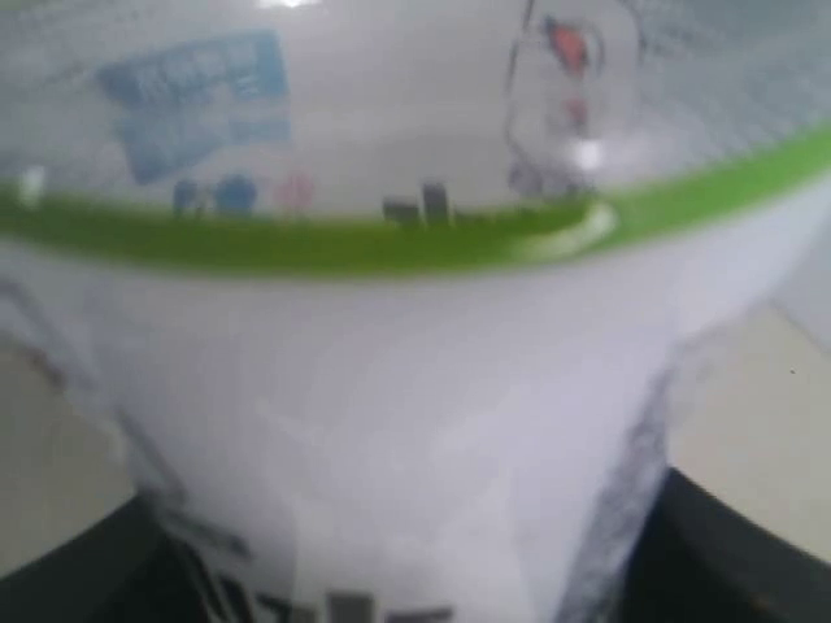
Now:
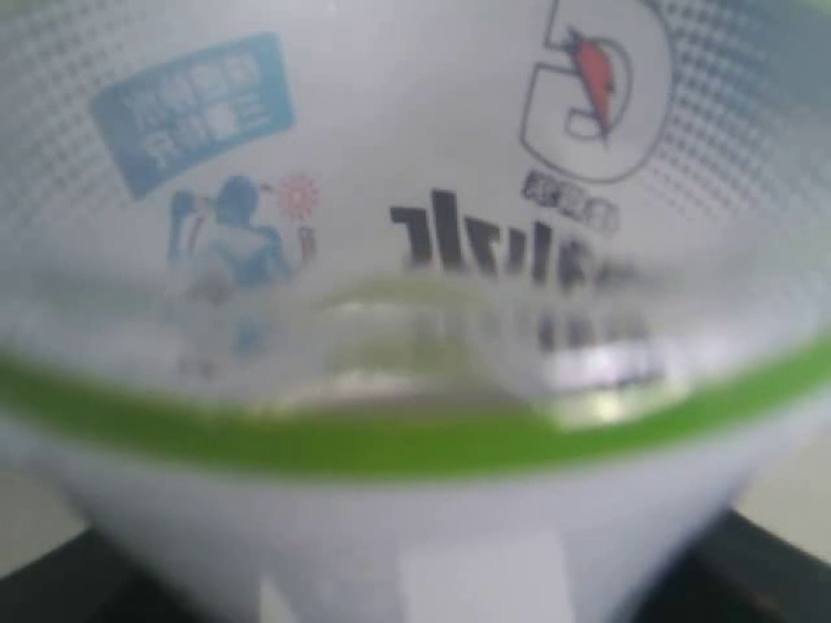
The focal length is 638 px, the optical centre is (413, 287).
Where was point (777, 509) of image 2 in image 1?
[783, 514]
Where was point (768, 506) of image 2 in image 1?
[774, 511]
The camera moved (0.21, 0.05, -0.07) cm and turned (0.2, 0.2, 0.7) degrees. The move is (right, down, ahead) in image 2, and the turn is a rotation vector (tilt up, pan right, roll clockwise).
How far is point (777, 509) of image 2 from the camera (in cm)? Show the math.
In image 1: (783, 514)
Lens distortion: small
With the camera's turn undone = (783, 514) rotated by (-0.2, -0.2, -0.7) degrees = (783, 512)
Disparity in x = 783 - 777 = 6 px, too small to triangulate
Depth by eye ≈ 22.6 cm
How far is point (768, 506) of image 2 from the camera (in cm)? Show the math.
In image 1: (774, 511)
Lens distortion: small
With the camera's turn undone = (774, 511) rotated by (-0.2, -0.2, -0.7) degrees = (774, 509)
Disparity in x = 774 - 768 = 6 px, too small to triangulate
Depth by eye ≈ 22.6 cm
